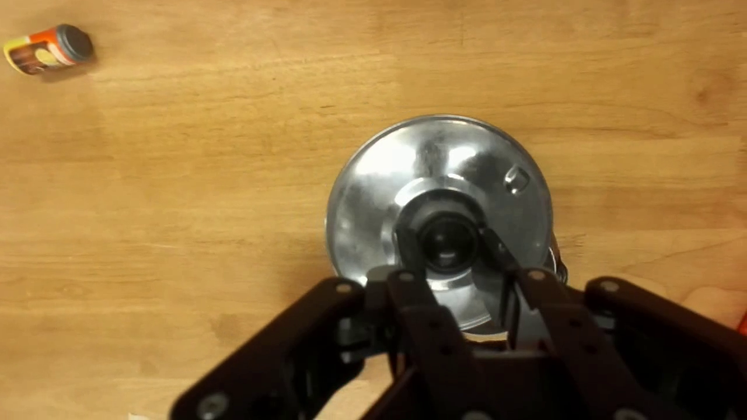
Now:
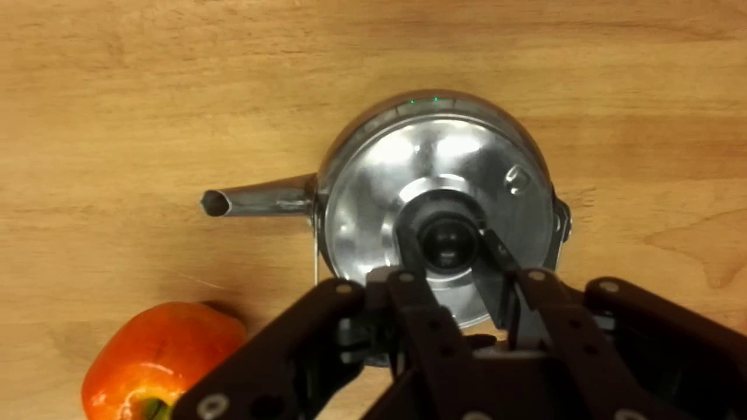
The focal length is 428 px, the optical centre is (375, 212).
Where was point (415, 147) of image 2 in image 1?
moved
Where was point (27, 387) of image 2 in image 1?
[191, 356]
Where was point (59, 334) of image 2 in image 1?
[216, 321]
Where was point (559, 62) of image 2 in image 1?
[560, 152]
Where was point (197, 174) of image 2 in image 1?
[313, 220]
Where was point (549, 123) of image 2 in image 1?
[552, 191]
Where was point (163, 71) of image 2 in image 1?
[296, 156]
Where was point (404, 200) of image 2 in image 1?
moved
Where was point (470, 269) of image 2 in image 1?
moved
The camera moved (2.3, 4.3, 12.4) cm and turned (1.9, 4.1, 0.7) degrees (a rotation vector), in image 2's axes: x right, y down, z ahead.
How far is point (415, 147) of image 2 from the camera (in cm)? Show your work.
In image 1: it moved, so can't triangulate
Depth by eye ≈ 16.7 cm
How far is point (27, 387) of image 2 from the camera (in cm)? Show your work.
In image 1: (191, 356)
Lens distortion: small
Corrected for the turn = (191, 356) rotated by (-1.9, -4.1, -0.7) degrees = (153, 380)
Shift in x = 153 − 27 = 126 px
Pixels from centre = 153 − 375 = -222 px
Depth = (focal length × move right − pixels from centre × move ahead) / shift = (428 × 2.3 − (-222) × 12.4) / 126 = (984.4 − (-2752.8)) / 126 = 3737.2 / 126 = 29.7 cm
